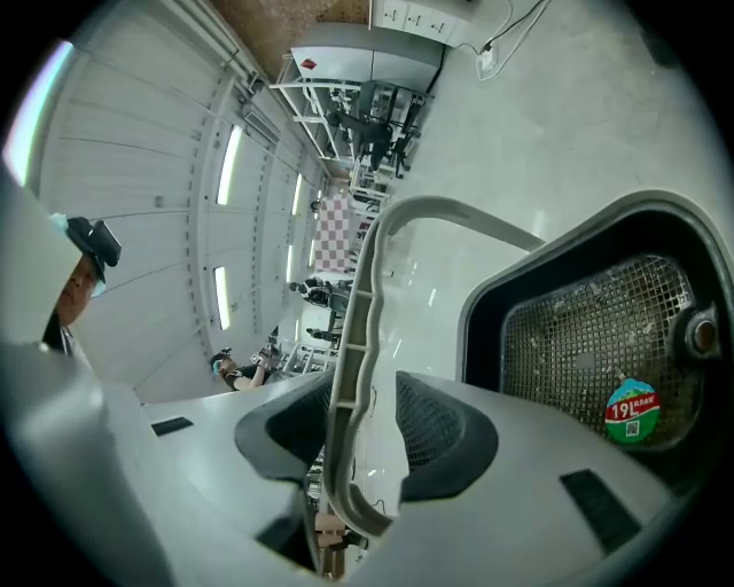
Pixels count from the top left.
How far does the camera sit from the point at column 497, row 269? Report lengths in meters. Maybe 0.417 m.
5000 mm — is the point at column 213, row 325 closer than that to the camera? yes
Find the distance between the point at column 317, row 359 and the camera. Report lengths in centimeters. Depth: 407.3 cm.
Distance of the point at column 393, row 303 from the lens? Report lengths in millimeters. Roughly 1480 mm.
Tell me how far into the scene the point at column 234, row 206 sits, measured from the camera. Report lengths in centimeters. It's 277.6 cm away.
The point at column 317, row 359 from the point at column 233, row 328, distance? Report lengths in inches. About 84.6 in, straight-line.
